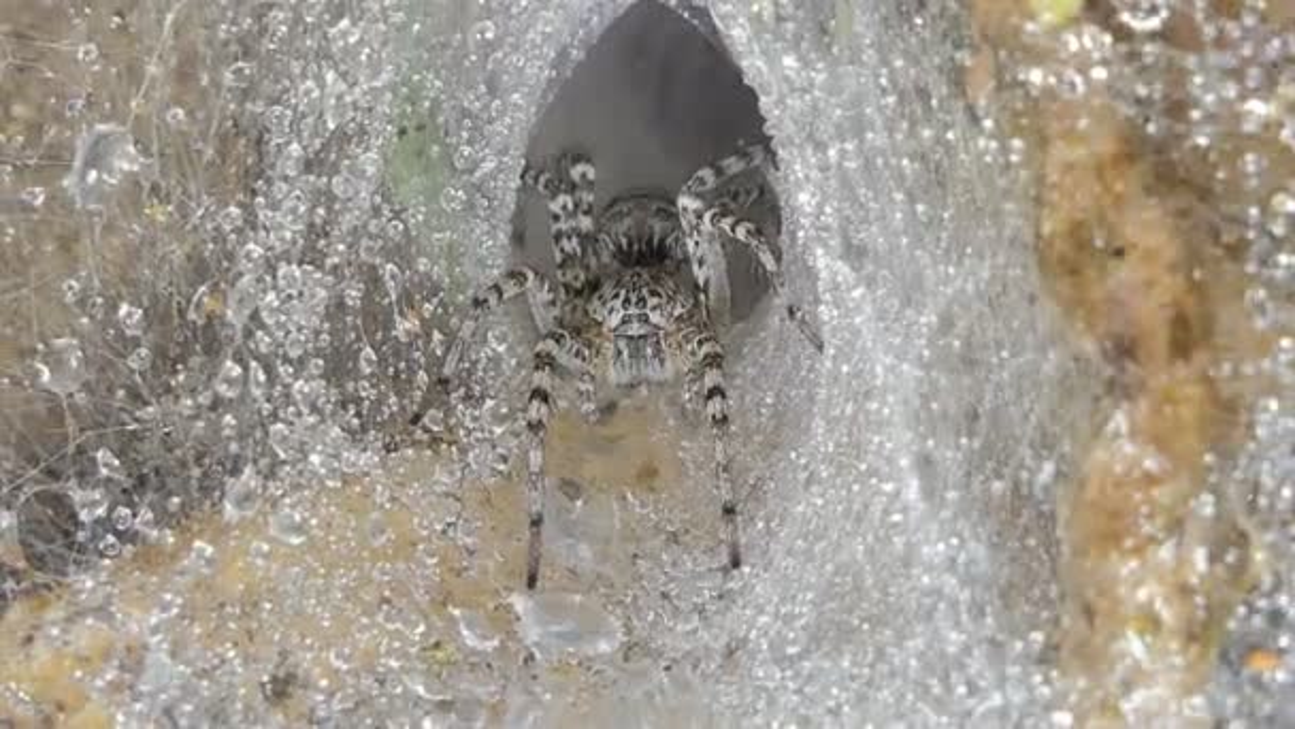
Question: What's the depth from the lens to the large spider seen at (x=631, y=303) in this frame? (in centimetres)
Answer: about 11.3 centimetres

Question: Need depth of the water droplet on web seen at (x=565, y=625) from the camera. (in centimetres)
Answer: about 9.5 centimetres

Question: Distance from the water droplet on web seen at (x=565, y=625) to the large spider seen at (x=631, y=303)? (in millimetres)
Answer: about 23 millimetres

